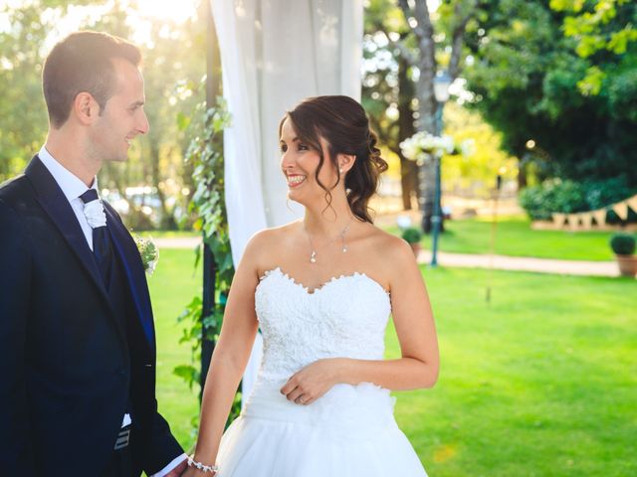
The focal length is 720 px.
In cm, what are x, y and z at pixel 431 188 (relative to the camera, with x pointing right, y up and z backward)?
(317, 141, -2006)

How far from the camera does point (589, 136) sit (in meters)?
25.3

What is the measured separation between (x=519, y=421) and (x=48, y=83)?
4944mm

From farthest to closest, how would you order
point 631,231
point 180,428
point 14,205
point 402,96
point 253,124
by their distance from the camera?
point 402,96, point 631,231, point 180,428, point 253,124, point 14,205

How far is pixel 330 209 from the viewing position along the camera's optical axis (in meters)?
2.47

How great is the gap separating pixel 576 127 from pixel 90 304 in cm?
2585

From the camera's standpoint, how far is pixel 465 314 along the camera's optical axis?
33.1 ft

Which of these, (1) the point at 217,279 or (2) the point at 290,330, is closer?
(2) the point at 290,330

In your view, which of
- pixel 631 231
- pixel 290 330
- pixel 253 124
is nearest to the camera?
pixel 290 330

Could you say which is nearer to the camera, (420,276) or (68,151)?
(68,151)

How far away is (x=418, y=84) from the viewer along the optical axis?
19.6m

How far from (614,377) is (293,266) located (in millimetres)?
5568

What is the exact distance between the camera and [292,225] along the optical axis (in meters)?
2.55

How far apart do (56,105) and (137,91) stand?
0.23 metres

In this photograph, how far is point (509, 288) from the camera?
480 inches

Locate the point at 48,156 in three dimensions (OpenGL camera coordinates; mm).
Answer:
(-705, 214, -1865)

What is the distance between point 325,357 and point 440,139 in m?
12.0

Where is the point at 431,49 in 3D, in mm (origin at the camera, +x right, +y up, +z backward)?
(2972, 4988, -18812)

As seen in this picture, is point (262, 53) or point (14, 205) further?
point (262, 53)

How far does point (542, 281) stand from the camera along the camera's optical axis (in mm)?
12922

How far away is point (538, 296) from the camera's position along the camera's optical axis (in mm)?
11422

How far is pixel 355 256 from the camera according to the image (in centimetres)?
240

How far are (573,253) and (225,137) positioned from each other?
1484 centimetres
